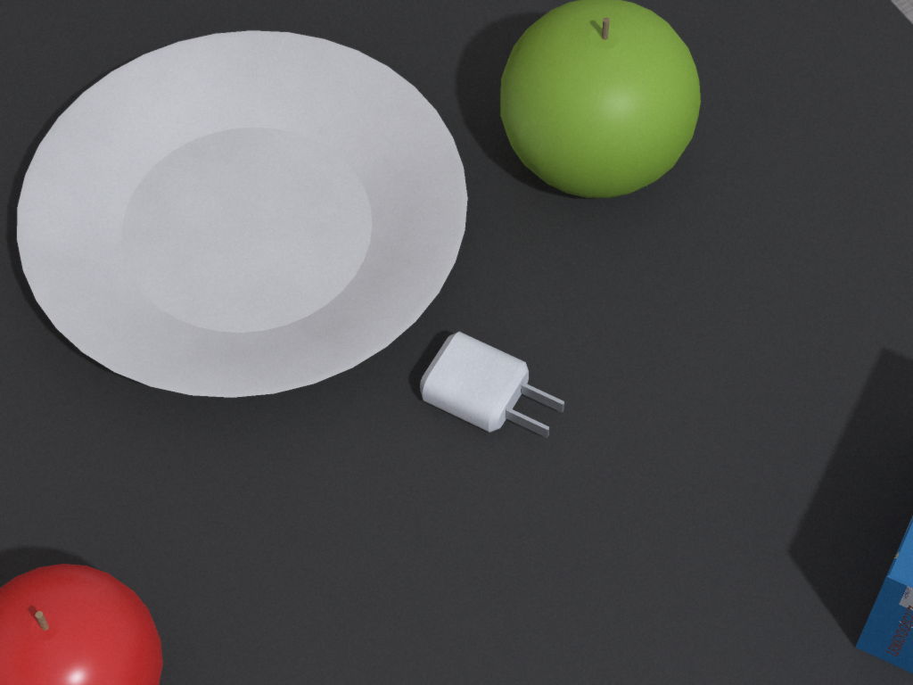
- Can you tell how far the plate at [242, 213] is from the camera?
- approx. 783 mm
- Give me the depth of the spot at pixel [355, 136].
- approx. 798 mm
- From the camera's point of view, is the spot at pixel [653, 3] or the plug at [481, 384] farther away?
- the spot at pixel [653, 3]
